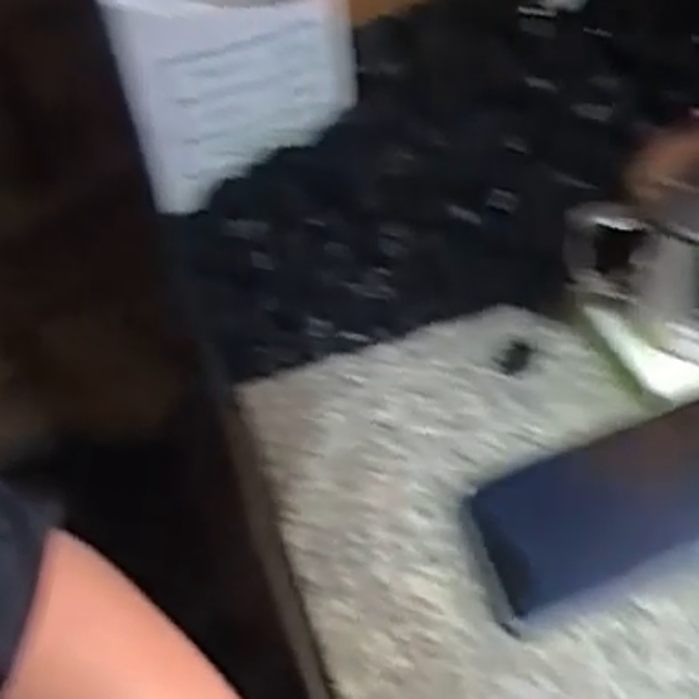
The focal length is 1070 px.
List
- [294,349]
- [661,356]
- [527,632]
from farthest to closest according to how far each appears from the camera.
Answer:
[294,349]
[661,356]
[527,632]

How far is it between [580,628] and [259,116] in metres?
0.325

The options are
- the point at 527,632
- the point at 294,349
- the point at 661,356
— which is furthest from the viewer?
the point at 294,349

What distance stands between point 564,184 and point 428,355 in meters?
0.112

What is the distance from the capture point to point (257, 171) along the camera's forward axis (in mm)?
608

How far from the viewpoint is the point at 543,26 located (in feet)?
2.021

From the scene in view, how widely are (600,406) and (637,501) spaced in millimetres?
61

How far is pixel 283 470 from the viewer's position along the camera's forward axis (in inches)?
19.66

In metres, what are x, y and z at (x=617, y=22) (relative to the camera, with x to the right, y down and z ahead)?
(0.146, -0.178, 0.583)

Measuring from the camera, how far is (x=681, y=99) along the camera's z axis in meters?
0.568

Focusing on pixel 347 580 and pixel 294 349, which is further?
pixel 294 349

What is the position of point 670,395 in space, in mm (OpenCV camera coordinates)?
(146, 21, 485)

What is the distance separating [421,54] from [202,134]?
13.7cm

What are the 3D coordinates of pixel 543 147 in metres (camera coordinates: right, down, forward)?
(0.101, -0.105, 0.556)

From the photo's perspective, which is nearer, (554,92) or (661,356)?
(661,356)

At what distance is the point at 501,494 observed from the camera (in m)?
0.474

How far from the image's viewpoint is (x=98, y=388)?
1394mm

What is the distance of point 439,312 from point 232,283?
11.3cm

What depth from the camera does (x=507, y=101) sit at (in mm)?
574

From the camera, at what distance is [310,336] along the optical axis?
55.3 centimetres

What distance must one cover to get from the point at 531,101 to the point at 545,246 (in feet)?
0.278

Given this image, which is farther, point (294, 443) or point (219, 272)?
point (219, 272)

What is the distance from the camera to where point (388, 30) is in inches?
25.77
